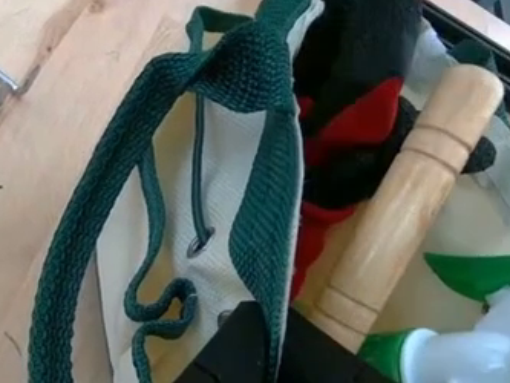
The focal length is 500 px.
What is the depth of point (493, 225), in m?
0.171
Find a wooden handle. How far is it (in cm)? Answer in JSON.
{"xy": [397, 218], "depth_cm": 13.1}
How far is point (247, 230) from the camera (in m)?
0.112
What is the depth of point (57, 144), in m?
0.266
